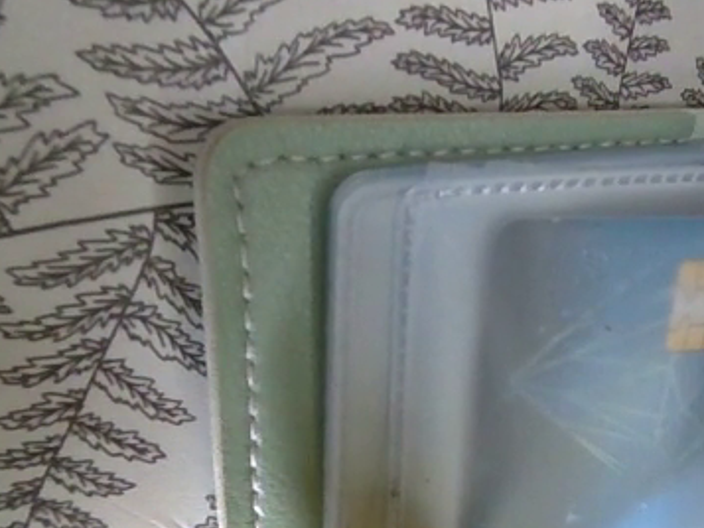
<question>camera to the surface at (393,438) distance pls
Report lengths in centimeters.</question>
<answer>8.2 cm</answer>
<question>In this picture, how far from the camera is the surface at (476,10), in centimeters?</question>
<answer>8.2 cm</answer>
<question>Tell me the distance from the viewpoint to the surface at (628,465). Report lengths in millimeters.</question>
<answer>97 mm</answer>
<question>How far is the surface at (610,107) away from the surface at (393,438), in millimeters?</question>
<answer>48 mm</answer>
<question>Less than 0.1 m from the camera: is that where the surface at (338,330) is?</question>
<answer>yes</answer>
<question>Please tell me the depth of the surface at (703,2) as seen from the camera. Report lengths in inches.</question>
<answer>3.8 in</answer>
